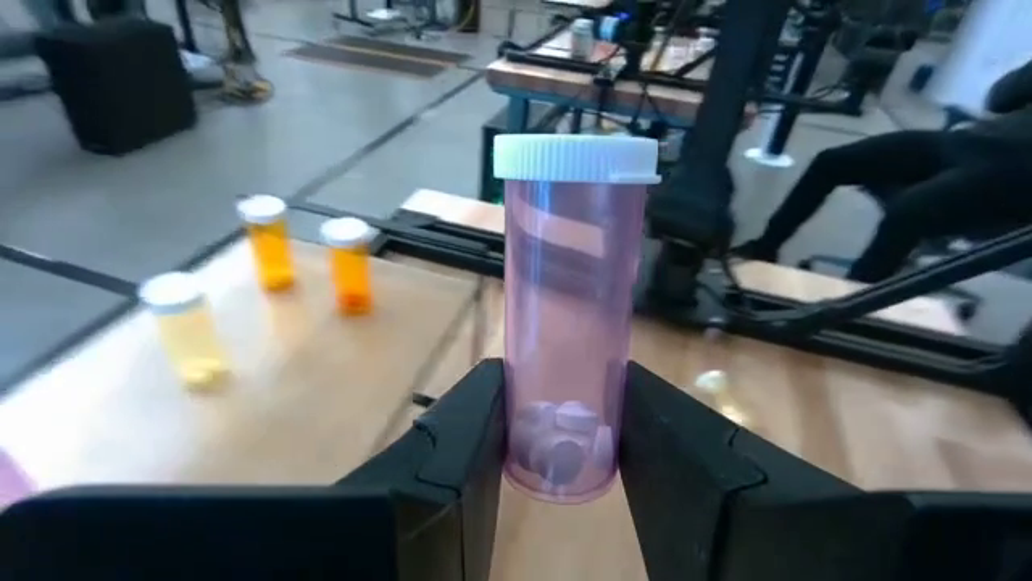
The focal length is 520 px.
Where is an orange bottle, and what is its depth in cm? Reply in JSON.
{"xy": [345, 233], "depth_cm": 32.5}
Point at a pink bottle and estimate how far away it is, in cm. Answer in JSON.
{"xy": [578, 176], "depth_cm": 8.0}
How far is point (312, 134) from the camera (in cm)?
308.6
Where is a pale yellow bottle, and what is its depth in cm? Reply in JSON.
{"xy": [173, 299], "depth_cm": 26.1}
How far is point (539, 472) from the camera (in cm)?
9.3
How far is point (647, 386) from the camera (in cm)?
9.0
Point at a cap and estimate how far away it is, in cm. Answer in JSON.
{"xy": [536, 158], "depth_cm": 8.1}
